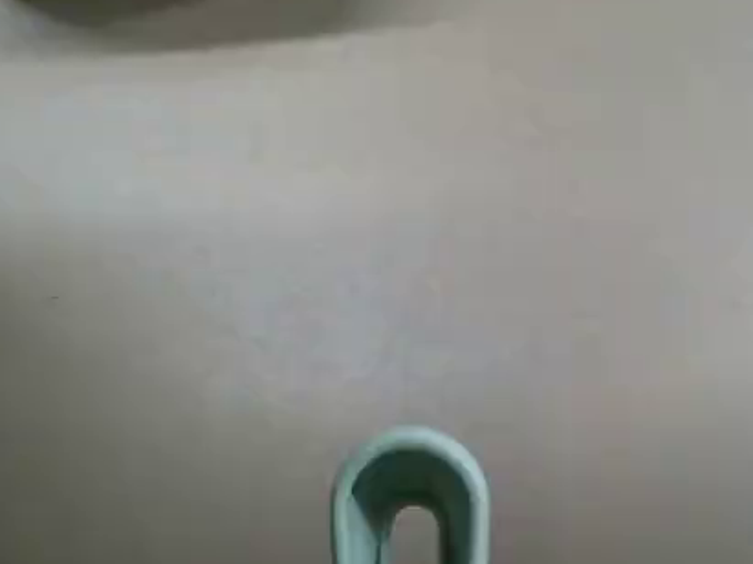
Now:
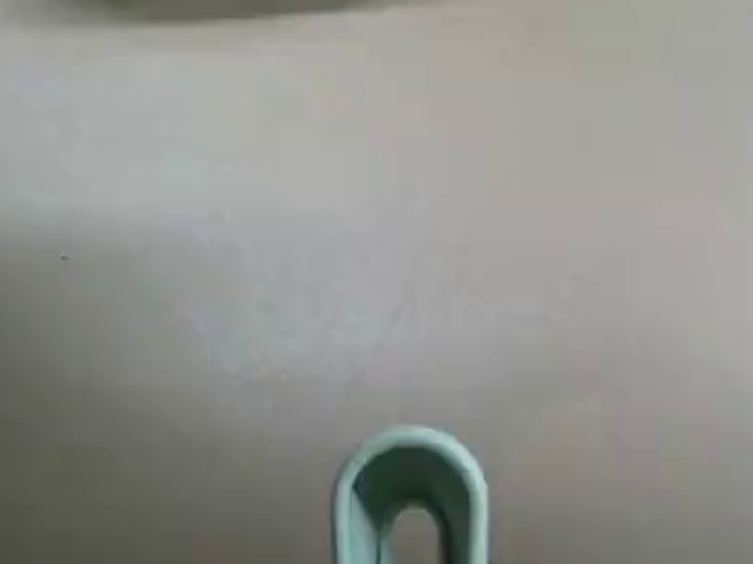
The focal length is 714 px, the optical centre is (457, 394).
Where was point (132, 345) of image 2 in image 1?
[134, 364]
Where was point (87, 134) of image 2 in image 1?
[80, 160]
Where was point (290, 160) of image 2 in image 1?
[279, 178]
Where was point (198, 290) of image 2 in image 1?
[196, 308]
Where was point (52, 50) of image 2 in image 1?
[42, 78]
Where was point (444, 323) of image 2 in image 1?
[435, 331]
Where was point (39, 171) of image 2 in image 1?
[35, 198]
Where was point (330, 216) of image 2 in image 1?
[321, 232]
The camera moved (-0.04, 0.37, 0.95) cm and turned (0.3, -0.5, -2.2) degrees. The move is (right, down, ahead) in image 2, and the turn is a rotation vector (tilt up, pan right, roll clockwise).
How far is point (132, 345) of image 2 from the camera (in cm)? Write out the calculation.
In image 1: (134, 364)
Lens distortion: small
Corrected for the turn = (134, 364) rotated by (-0.3, 0.5, 2.2) degrees = (143, 356)
Parallax in x = 143 − 132 = 11 px
Pixels from centre = 143 − 457 = -314 px
Depth = (focal length × move right − pixels from centre × move ahead) / parallax = (714 × (-0.04) − (-314) × 0.95) / 11 = (-28.56 − (-298.3)) / 11 = 269.74 / 11 = 24.5 cm
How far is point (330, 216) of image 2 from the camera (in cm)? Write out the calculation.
In image 1: (321, 232)
Lens distortion: small
Corrected for the turn = (321, 232) rotated by (-0.3, 0.5, 2.2) degrees = (334, 231)
Parallax in y = 231 − 216 = 15 px
Pixels from centre = 231 − 394 = -163 px
Depth = (focal length × move down − pixels from centre × move ahead) / parallax = (714 × 0.37 − (-163) × 0.95) / 15 = (264.18 − (-154.85)) / 15 = 419.03 / 15 = 27.9 cm
